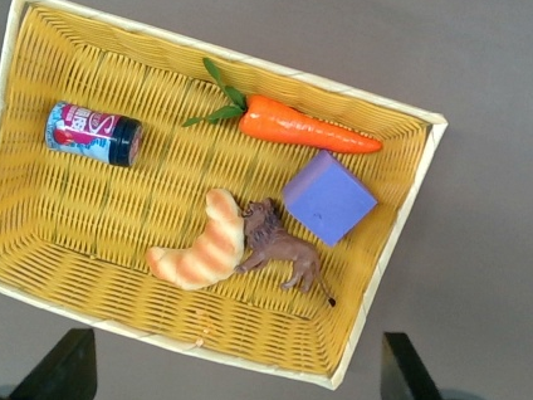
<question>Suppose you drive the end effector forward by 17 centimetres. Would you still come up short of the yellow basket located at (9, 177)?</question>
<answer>yes</answer>
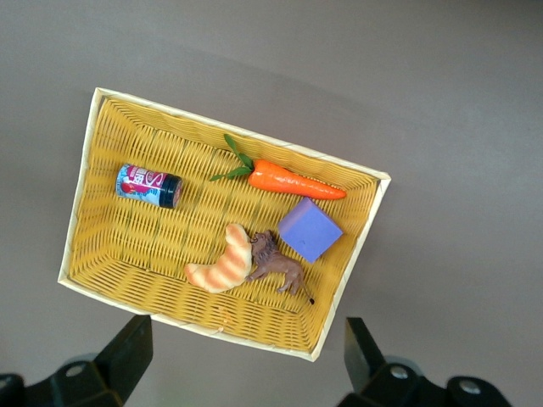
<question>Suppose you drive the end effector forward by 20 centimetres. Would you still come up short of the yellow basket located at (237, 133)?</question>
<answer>yes</answer>
